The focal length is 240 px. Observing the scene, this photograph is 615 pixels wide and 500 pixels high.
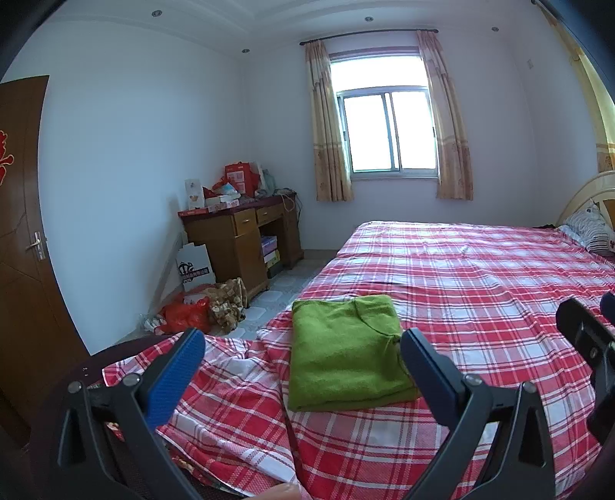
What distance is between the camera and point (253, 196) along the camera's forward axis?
221.7cm

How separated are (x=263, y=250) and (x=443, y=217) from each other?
1.745 m

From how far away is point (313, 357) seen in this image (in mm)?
358

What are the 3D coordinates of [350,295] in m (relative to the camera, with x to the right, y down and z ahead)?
(0.131, 0.087, 0.601)

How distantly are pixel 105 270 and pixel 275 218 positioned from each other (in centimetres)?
150.5

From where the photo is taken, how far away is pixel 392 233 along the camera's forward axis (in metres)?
1.196

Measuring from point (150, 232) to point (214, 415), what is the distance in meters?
1.615

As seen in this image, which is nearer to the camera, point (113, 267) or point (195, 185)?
point (113, 267)

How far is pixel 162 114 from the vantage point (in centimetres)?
139.8

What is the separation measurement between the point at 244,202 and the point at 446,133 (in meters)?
1.917

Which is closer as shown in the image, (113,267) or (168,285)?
(113,267)

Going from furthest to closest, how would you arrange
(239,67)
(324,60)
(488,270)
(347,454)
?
(239,67), (324,60), (488,270), (347,454)

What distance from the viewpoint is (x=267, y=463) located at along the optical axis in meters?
0.200

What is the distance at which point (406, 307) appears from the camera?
0.525 meters

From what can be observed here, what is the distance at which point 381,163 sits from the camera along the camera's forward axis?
2133mm

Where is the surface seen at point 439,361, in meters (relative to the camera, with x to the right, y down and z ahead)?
(0.054, 0.039, 0.074)

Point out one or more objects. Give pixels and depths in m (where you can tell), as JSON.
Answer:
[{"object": "green garment", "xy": [346, 354], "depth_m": 0.351}, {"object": "wooden desk", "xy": [238, 239], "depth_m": 1.668}, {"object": "door", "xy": [19, 231]}, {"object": "red plaid bed sheet", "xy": [481, 292], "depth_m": 0.511}]

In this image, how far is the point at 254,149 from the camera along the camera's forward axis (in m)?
2.488
